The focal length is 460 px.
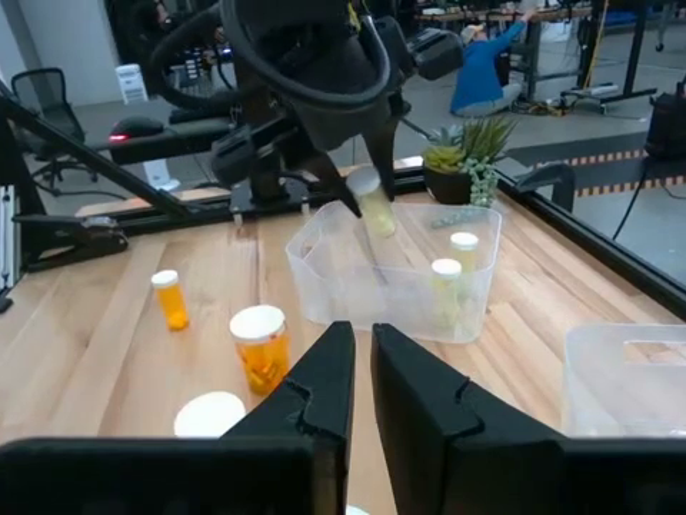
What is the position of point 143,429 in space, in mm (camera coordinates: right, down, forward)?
(-160, 138, 362)

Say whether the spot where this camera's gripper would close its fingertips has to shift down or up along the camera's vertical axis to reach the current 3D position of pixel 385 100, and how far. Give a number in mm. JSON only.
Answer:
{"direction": "up", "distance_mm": 115}

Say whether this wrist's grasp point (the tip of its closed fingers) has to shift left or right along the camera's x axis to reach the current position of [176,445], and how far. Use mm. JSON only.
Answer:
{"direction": "left", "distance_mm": 18}

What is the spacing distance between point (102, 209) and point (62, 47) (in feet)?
16.854

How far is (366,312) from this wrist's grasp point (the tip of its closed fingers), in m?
0.338

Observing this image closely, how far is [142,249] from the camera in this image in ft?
2.150

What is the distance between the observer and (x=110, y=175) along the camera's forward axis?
659mm

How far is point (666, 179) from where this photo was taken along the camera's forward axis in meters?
2.862

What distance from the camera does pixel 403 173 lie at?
79.7 cm

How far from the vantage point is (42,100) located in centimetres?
318.5

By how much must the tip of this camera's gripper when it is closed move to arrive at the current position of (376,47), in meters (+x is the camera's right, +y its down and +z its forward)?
(0.013, -0.133, 0.144)

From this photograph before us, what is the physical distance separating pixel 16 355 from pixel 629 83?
507.4 cm

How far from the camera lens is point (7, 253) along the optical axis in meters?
0.599

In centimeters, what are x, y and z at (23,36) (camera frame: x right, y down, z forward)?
(-321.2, -222.2, 448.4)

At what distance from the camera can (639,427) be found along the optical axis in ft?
1.098

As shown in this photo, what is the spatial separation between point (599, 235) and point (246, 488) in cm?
60.4

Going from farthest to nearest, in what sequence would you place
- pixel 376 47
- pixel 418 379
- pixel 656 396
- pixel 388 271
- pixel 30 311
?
pixel 30 311, pixel 388 271, pixel 656 396, pixel 376 47, pixel 418 379

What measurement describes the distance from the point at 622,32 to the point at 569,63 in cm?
90.9

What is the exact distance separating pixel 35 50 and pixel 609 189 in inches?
213.70

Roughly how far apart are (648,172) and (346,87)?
11.044 ft

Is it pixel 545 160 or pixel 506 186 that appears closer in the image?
pixel 506 186

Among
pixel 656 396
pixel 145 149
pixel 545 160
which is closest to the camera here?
pixel 656 396

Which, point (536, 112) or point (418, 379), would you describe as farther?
point (536, 112)

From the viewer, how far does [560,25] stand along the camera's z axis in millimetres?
4636

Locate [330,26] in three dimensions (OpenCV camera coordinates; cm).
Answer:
(-0.7, -13.2, 26.4)

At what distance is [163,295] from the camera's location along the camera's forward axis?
1.520ft

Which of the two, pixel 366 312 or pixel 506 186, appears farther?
pixel 506 186
